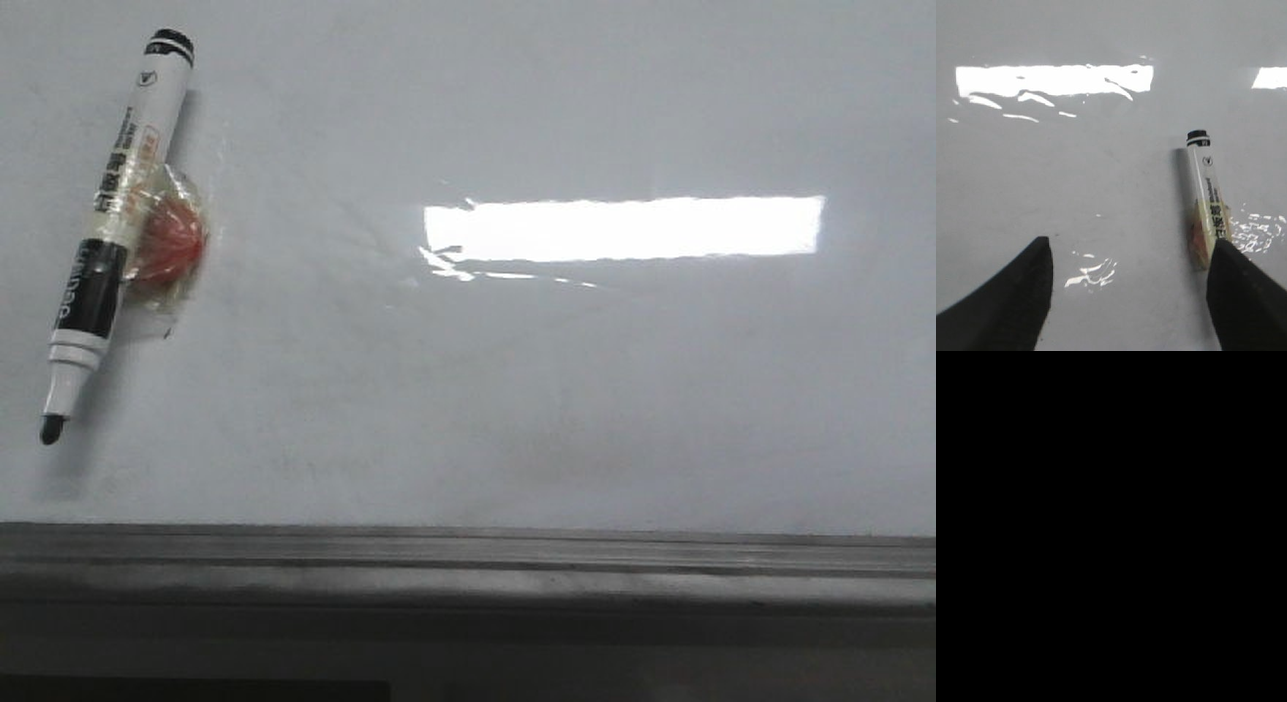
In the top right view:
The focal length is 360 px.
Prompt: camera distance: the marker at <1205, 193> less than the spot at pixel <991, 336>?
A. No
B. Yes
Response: A.

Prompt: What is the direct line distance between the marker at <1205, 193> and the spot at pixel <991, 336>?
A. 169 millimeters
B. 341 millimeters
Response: A.

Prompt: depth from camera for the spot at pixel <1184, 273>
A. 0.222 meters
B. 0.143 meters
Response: A.

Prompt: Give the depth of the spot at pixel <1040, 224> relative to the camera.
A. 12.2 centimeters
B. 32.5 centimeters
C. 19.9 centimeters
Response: C.

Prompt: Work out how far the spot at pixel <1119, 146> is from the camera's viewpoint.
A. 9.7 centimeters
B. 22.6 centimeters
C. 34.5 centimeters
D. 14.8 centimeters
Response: B.

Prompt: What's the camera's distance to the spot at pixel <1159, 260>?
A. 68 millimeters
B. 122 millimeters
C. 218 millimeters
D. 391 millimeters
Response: C.

